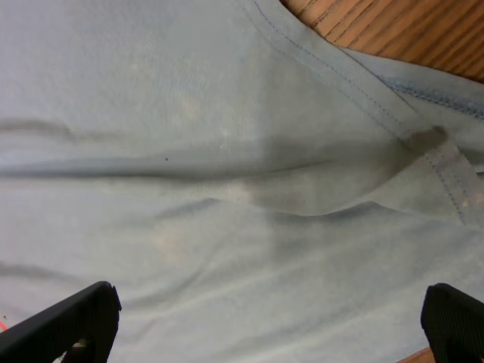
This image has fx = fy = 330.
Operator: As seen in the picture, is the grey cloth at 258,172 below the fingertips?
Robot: no
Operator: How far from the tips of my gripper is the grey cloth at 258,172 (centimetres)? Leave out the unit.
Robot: 10.7
